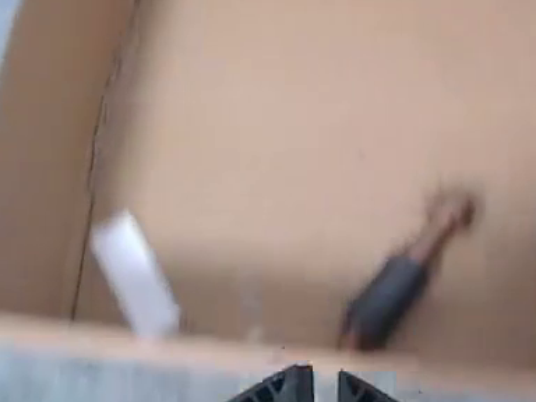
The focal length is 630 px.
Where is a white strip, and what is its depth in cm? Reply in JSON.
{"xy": [137, 275], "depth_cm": 24.9}
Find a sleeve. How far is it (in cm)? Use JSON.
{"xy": [401, 278], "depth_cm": 22.9}
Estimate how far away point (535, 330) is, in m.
0.234
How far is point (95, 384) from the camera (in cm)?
23.9
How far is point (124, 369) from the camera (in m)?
0.239
